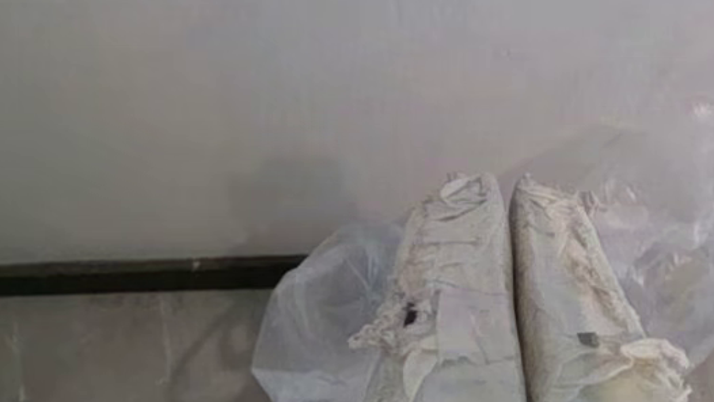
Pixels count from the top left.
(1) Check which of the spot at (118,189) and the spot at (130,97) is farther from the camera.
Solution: spot at (118,189)
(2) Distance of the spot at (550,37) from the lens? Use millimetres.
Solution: 486
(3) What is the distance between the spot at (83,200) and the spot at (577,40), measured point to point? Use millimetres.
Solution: 400
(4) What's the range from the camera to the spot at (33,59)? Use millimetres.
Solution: 517
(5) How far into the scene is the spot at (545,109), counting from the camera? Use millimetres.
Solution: 557
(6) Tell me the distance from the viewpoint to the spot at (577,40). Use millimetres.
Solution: 488
